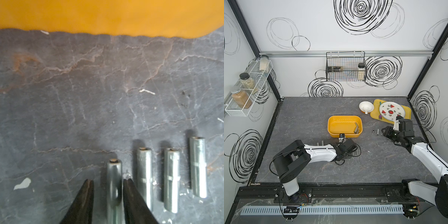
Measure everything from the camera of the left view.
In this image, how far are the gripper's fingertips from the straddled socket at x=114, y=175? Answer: 0.009 metres.
